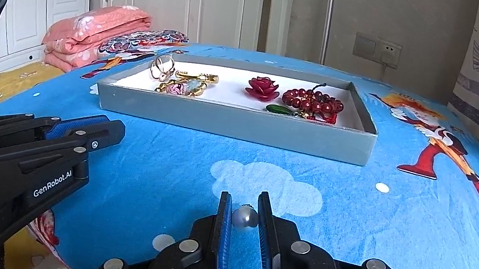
Prompt: Find the distance between the grey pearl and the camera.
1. 0.396 m
2. 0.220 m
3. 0.123 m
Response: 3. 0.123 m

Prompt: The red flower at pixel (263, 87) — how wide is it in reality?
1. 0.041 m
2. 0.072 m
3. 0.024 m
Response: 1. 0.041 m

